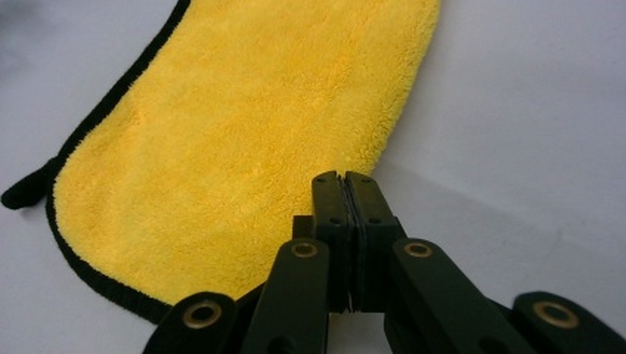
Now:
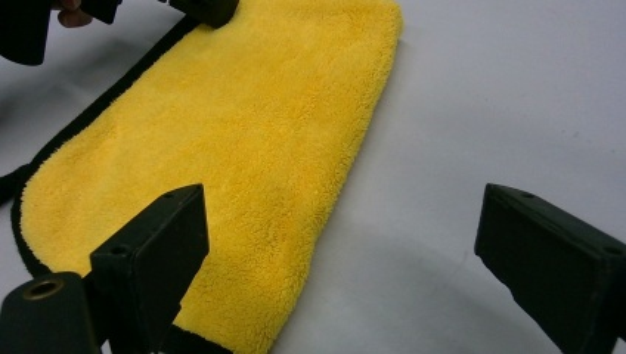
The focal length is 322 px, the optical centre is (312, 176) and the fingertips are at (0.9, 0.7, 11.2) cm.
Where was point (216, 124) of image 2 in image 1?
[243, 103]
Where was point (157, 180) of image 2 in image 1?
[186, 168]
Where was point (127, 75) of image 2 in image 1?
[143, 56]
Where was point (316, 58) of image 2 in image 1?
[348, 19]
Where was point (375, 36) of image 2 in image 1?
out of view
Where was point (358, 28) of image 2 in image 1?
out of view
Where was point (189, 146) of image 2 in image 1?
[217, 129]
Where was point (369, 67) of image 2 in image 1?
[411, 20]
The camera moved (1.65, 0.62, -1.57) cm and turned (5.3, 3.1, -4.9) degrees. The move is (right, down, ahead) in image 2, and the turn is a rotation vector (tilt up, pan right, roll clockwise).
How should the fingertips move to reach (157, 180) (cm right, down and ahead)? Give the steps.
Same point in image 1: (186, 168)
Lens distortion: small
With the camera's turn undone = (186, 168) rotated by (-5.3, -3.1, 4.9) degrees = (165, 186)
Shift in x = 165 - 157 = 8 px, too small to triangulate
Depth by eye ≈ 16.4 cm
Right of the camera = (x - centre x) * depth / focal length = (157 - 312) * 16.4 / 322 = -7.9 cm
Down from the camera = (y - centre y) * depth / focal length = (180 - 176) * 16.4 / 322 = 0.2 cm
From the fingertips = (right, down, depth) - fingertips = (-7.9, 0.2, 16.4) - (0.9, 0.7, 11.2) = (-8.8, -0.5, 5.2) cm
Would closing now pinch that exact spot? no
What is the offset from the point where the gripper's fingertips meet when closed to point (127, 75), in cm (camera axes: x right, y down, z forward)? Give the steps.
Same point in image 1: (143, 56)
Lens distortion: small
With the camera's turn undone = (143, 56) rotated by (-5.3, -3.1, 4.9) degrees = (136, 71)
Shift in x = 136 - 127 = 9 px, too small to triangulate
Depth by eye ≈ 21.0 cm
Right of the camera ≈ -12.2 cm
Down from the camera ≈ -6.7 cm
From the fingertips = (right, down, depth) - fingertips = (-12.2, -6.7, 21.0) - (0.9, 0.7, 11.2) = (-13.1, -7.4, 9.8) cm
Would closing now pinch that exact spot? no
